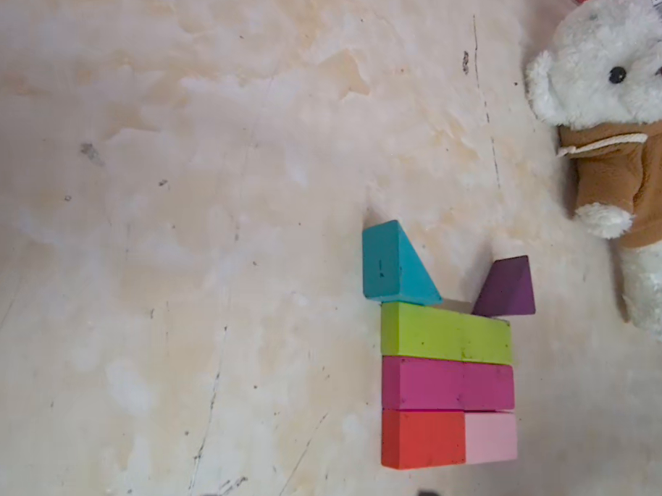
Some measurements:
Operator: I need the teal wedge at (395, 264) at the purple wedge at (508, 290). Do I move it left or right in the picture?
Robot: right
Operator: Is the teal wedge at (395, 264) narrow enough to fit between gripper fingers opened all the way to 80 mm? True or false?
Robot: true
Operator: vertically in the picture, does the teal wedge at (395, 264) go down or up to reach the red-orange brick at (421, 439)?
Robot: down
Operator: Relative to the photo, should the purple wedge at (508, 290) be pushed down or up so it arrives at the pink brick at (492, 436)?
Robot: down
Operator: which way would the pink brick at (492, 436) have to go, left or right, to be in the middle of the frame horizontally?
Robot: left
